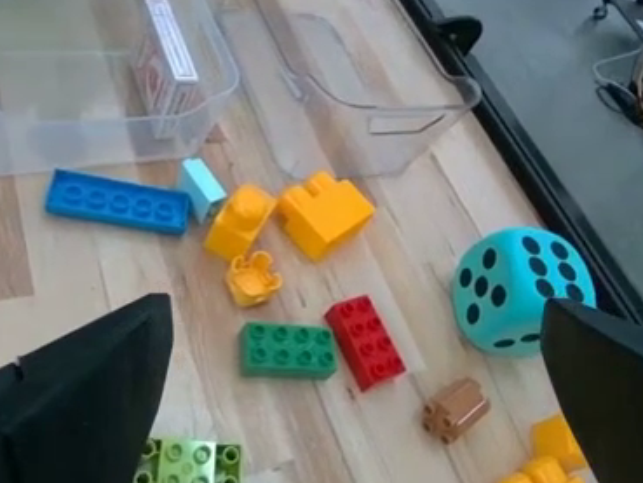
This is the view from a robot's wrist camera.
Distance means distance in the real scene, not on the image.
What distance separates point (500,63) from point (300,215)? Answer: About 263.9 centimetres.
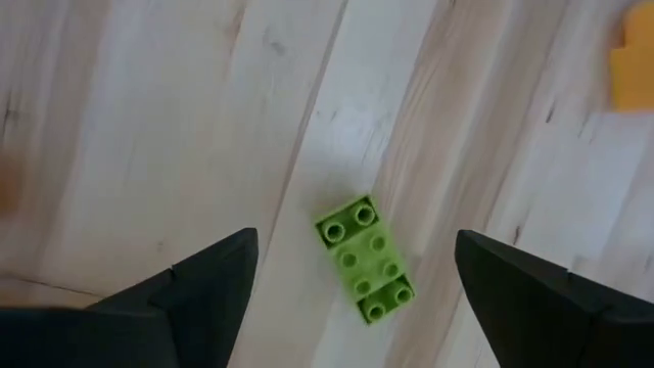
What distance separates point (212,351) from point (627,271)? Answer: About 27.8 centimetres.
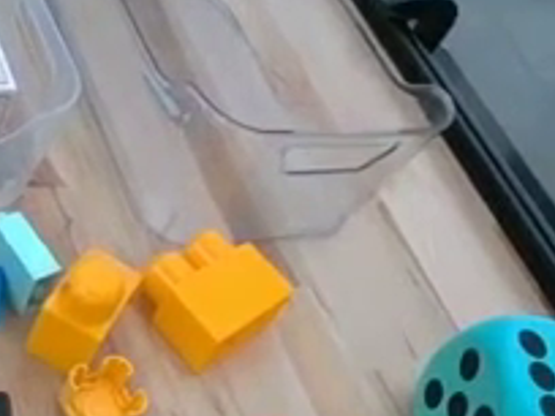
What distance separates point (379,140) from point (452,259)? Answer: About 15.9 centimetres.
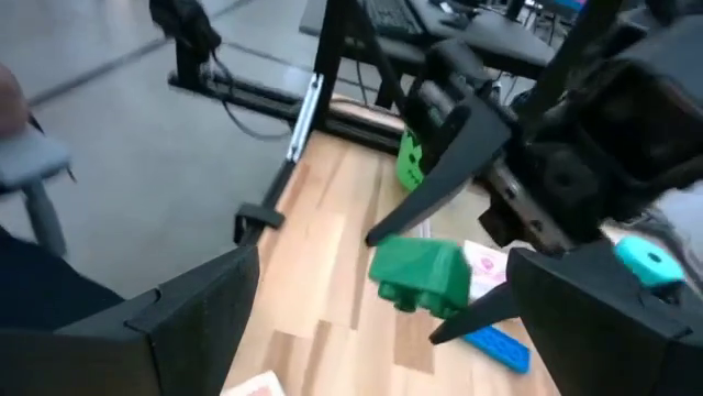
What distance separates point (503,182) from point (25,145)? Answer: About 71.8 centimetres.
